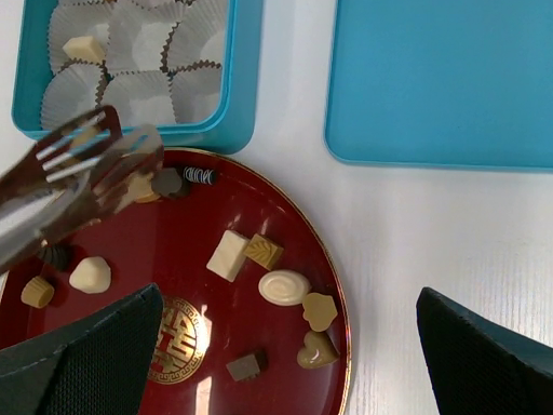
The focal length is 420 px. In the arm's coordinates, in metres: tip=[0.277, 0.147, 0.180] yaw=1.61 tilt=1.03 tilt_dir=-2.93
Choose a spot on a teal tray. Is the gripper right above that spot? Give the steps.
Teal tray: at (450, 77)
Where the gripper would land: (353, 302)
Error right in the image ≈ 0.072 m
Error up in the image ≈ 0.164 m
Image right, in the arm's axes = (cos(yaw), sin(yaw)) = (cos(1.61), sin(1.61)) = (-0.039, 0.999)
Image up, in the arm's axes = (-sin(yaw), cos(yaw)) = (-0.999, -0.039)
Move = error right × image right + error up × image up = 0.072 × (-0.039, 0.999) + 0.164 × (-0.999, -0.039) = (-0.167, 0.066) m
Goal = tip + move = (0.277, 0.147) + (-0.167, 0.066) = (0.110, 0.213) m
Length of the move = √((-0.167)² + 0.066²) = 0.180 m
Lined up (within 0.02 m)? 0.180 ≥ 0.02, so no
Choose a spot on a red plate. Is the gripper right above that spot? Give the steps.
Red plate: at (162, 242)
Where the gripper would land: (353, 302)
Error right in the image ≈ -0.157 m
Error up in the image ≈ 0.047 m
Image right, in the arm's axes = (cos(yaw), sin(yaw)) = (cos(1.61), sin(1.61)) = (-0.039, 0.999)
Image up, in the arm's axes = (-sin(yaw), cos(yaw)) = (-0.999, -0.039)
Move = error right × image right + error up × image up = -0.157 × (-0.039, 0.999) + 0.047 × (-0.999, -0.039) = (-0.041, -0.159) m
Goal = tip + move = (0.277, 0.147) + (-0.041, -0.159) = (0.236, -0.012) m
Length of the move = √((-0.041)² + (-0.159)²) = 0.164 m
Lined up (within 0.02 m)? 0.164 ≥ 0.02, so no
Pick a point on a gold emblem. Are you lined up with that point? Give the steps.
Gold emblem: at (181, 338)
Where the gripper would land: (353, 302)
Error right in the image ≈ -0.136 m
Error up in the image ≈ -0.031 m
Image right, in the arm's axes = (cos(yaw), sin(yaw)) = (cos(1.61), sin(1.61)) = (-0.039, 0.999)
Image up, in the arm's axes = (-sin(yaw), cos(yaw)) = (-0.999, -0.039)
Move = error right × image right + error up × image up = -0.136 × (-0.039, 0.999) + (-0.031) × (-0.999, -0.039) = (0.036, -0.135) m
Goal = tip + move = (0.277, 0.147) + (0.036, -0.135) = (0.313, 0.012) m
Length of the move = √(0.036² + (-0.135)²) = 0.140 m
Lined up (within 0.02 m)? 0.140 ≥ 0.02, so no
